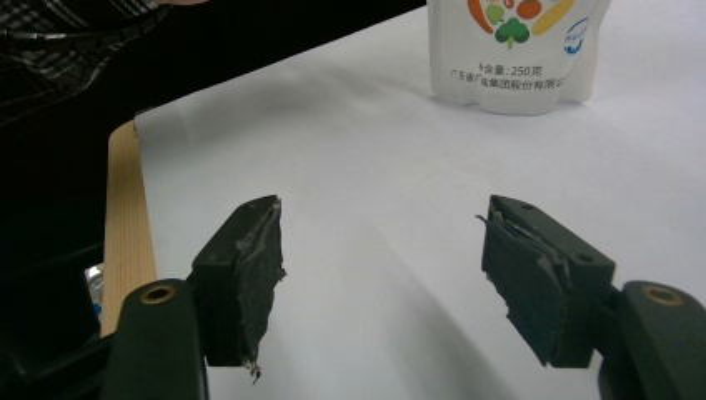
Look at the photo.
[request] Which lies at the greater depth: the spot at pixel (x=536, y=177) or the spot at pixel (x=325, y=160)?
a. the spot at pixel (x=325, y=160) b. the spot at pixel (x=536, y=177)
[reply] a
[request] How far is the spot at pixel (x=560, y=337) from where the picture was taken?
a. 69 mm b. 37 mm
[reply] a
[request] Please determine whether the spot at pixel (x=507, y=335) is closer to the camera than the spot at pixel (x=482, y=59).
a. Yes b. No
[reply] a
[request] Out of the spot at pixel (x=600, y=302) and the spot at pixel (x=507, y=44), which is closer in?
a. the spot at pixel (x=600, y=302) b. the spot at pixel (x=507, y=44)
[reply] a
[request] Say how far the spot at pixel (x=482, y=59) is from the spot at pixel (x=560, y=337).
a. 99 mm b. 185 mm
[reply] b
